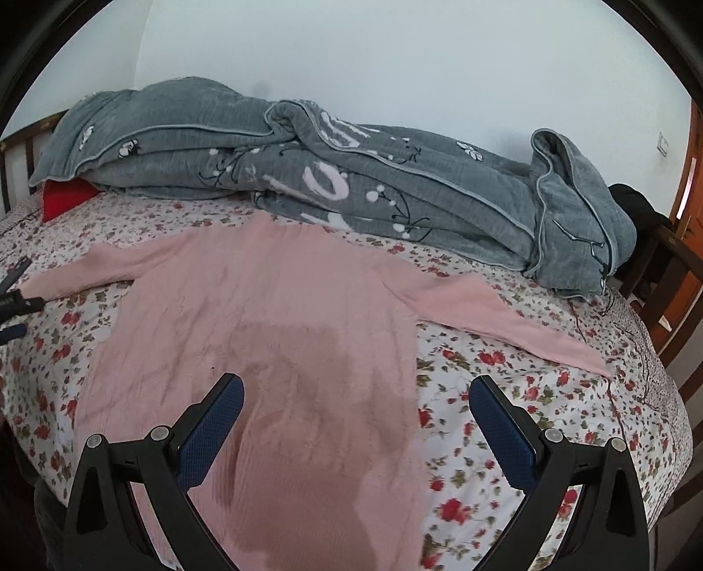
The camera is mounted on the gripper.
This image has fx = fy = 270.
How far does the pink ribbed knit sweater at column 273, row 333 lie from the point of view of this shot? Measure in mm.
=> approximately 265 mm
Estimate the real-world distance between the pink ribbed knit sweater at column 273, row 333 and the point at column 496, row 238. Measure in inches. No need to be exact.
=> approximately 18 in
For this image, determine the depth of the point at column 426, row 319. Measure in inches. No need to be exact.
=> approximately 13 in
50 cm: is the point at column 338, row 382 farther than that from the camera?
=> no
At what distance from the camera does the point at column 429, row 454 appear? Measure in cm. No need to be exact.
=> approximately 19 cm
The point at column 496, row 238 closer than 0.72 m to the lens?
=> yes
